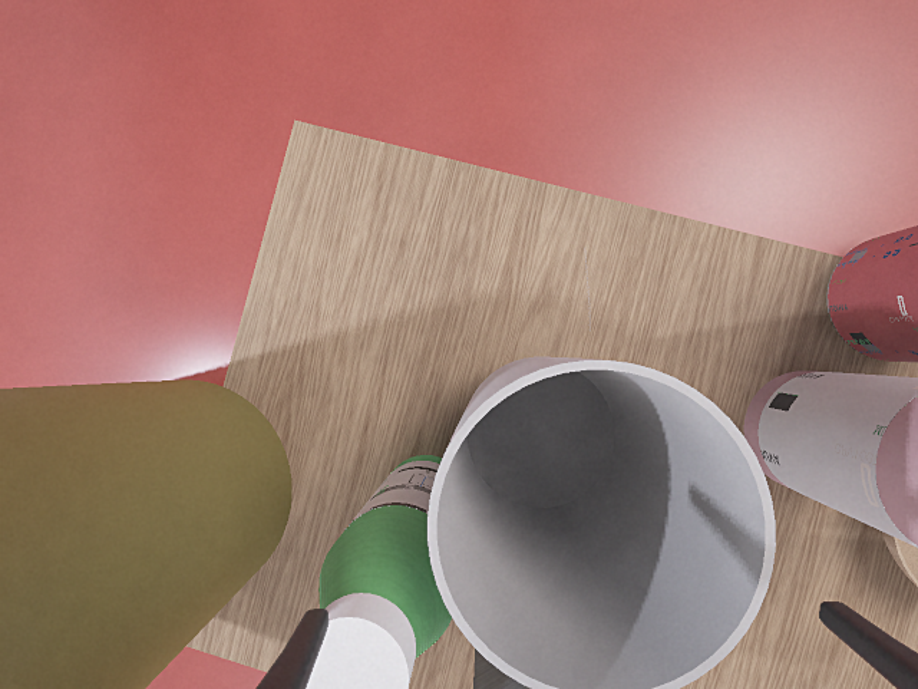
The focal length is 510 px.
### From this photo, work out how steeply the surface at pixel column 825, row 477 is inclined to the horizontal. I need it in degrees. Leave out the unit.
90

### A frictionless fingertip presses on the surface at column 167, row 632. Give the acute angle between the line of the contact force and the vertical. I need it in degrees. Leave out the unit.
88

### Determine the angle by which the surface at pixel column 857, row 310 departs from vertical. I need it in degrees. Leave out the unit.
0

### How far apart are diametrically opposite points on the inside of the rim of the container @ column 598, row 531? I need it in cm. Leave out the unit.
8.3

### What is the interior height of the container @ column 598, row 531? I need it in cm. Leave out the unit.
15.0

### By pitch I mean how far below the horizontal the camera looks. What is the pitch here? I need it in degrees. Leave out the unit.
86

